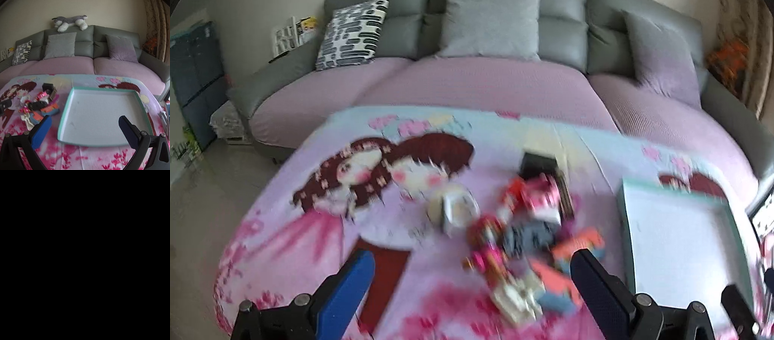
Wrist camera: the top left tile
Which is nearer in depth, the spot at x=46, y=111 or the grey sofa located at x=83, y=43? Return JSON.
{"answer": "spot at x=46, y=111"}
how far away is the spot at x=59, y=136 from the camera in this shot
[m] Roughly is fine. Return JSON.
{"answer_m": 0.19}
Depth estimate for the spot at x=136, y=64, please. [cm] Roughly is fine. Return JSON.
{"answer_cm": 82}
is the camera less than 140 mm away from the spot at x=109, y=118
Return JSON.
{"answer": false}
